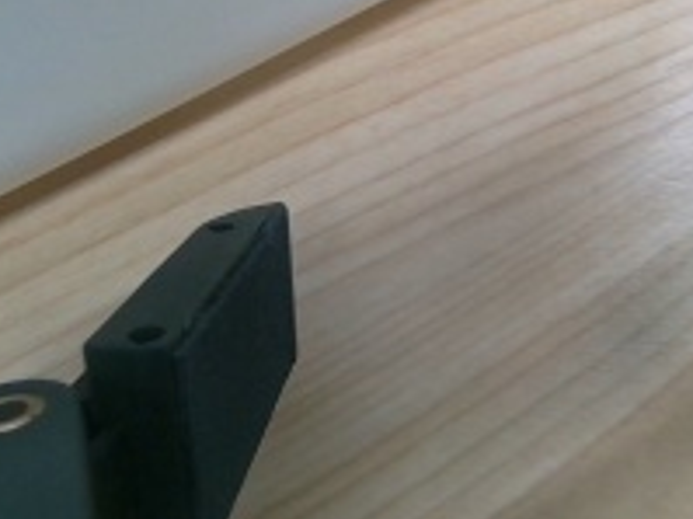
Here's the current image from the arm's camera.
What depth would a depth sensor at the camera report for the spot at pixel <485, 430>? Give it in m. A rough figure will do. about 0.11 m
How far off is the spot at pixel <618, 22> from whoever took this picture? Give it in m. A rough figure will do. about 0.13 m
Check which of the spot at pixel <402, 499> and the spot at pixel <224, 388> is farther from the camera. the spot at pixel <402, 499>
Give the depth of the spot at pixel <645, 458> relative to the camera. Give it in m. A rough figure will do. about 0.10 m
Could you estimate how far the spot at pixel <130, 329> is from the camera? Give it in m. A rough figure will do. about 0.07 m
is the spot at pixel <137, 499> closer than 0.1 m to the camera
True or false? true
